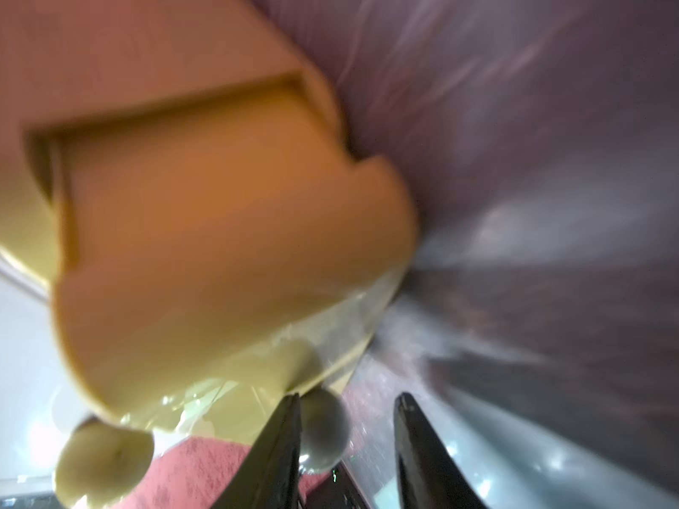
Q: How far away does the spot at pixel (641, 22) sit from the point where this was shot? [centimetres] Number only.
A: 2.7
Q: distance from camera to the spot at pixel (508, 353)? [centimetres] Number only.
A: 6.0
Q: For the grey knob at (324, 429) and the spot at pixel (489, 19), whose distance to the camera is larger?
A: grey knob at (324, 429)
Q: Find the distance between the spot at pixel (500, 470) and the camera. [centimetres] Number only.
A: 8.0
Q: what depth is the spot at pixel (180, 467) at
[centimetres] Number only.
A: 65.5
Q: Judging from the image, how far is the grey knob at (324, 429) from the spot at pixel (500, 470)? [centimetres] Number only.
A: 5.3
